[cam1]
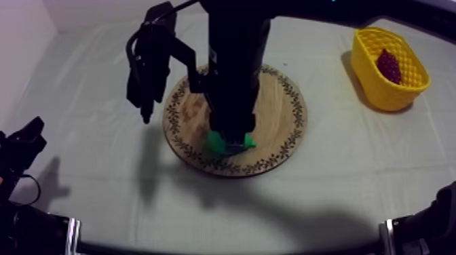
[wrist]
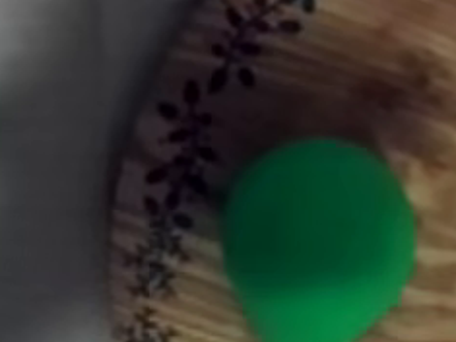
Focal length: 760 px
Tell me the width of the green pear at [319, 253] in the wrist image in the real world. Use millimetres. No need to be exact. 62
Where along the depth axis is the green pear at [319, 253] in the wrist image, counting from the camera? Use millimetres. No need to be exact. 227
